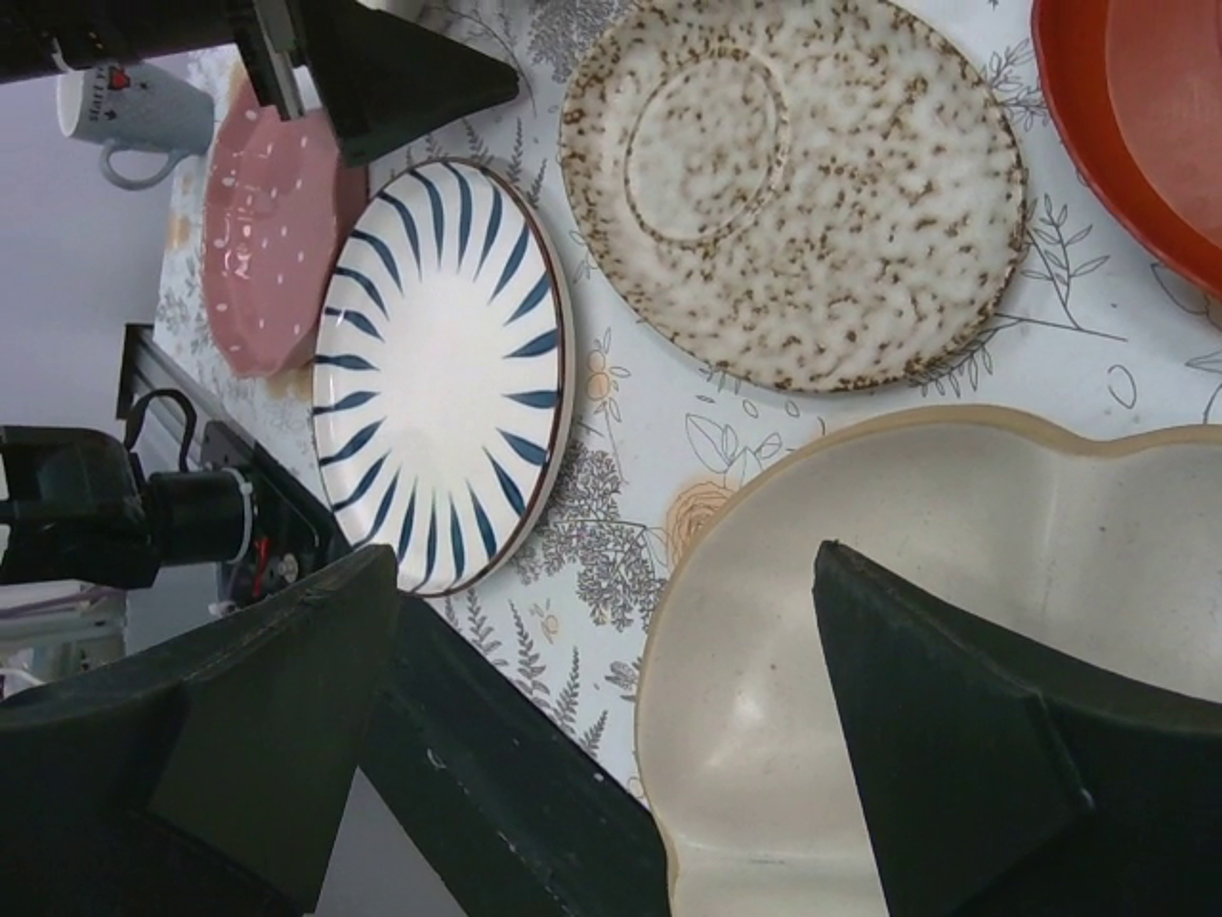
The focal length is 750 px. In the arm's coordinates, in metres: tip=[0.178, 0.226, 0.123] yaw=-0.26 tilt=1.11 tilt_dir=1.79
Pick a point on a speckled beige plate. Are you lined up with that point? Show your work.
Speckled beige plate: at (795, 176)
Spot straight below the gripper: (809, 544)
Error right in the picture ≈ -0.011 m
Error up in the picture ≈ 0.113 m
Picture right, in the arm's axes = (cos(yaw), sin(yaw)) = (cos(-0.26), sin(-0.26)) = (0.966, -0.257)
Picture up, in the arm's axes = (-sin(yaw), cos(yaw)) = (0.257, 0.966)
Move = error right × picture right + error up × picture up = -0.011 × (0.966, -0.257) + 0.113 × (0.257, 0.966) = (0.018, 0.112) m
New position = tip + move = (0.178, 0.226) + (0.018, 0.112) = (0.196, 0.338) m
Distance to move = √(0.018² + 0.112²) = 0.113 m
Lined up (within 0.02 m)? 0.113 ≥ 0.02, so no
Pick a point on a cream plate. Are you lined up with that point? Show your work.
Cream plate: at (1079, 543)
Spot straight below the gripper: (809, 544)
Error right in the picture ≈ 0.068 m
Error up in the picture ≈ 0.002 m
Picture right, in the arm's axes = (cos(yaw), sin(yaw)) = (cos(-0.26), sin(-0.26)) = (0.966, -0.257)
Picture up, in the arm's axes = (-sin(yaw), cos(yaw)) = (0.257, 0.966)
Move = error right × picture right + error up × picture up = 0.068 × (0.966, -0.257) + 0.002 × (0.257, 0.966) = (0.066, -0.016) m
New position = tip + move = (0.178, 0.226) + (0.066, -0.016) = (0.244, 0.210) m
Distance to move = √(0.066² + (-0.016)²) = 0.068 m
Lined up (within 0.02 m)? 0.068 ≥ 0.02, so no
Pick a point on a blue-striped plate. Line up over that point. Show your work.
Blue-striped plate: at (443, 363)
Spot straight below the gripper: (809, 544)
Error right in the picture ≈ -0.195 m
Error up in the picture ≈ 0.076 m
Picture right, in the arm's axes = (cos(yaw), sin(yaw)) = (cos(-0.26), sin(-0.26)) = (0.966, -0.257)
Picture up, in the arm's axes = (-sin(yaw), cos(yaw)) = (0.257, 0.966)
Move = error right × picture right + error up × picture up = -0.195 × (0.966, -0.257) + 0.076 × (0.257, 0.966) = (-0.169, 0.124) m
New position = tip + move = (0.178, 0.226) + (-0.169, 0.124) = (0.009, 0.350) m
Distance to move = √((-0.169)² + 0.124²) = 0.210 m
Lined up already (within 0.02 m)? 0.210 ≥ 0.02, so no
